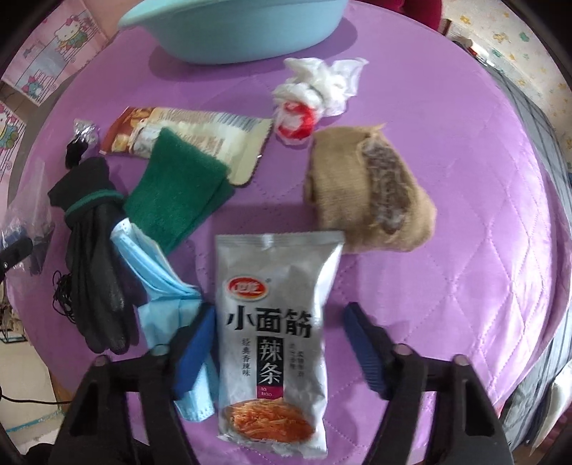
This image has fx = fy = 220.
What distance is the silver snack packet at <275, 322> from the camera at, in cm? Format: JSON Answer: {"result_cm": 10.2}
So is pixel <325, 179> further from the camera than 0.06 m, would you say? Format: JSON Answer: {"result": true}
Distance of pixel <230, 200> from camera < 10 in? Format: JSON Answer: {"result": true}
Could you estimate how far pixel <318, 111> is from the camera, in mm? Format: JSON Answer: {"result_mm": 113}
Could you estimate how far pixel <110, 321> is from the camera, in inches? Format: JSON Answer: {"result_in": 4.1}
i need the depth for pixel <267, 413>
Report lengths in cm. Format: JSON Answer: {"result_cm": 9.4}
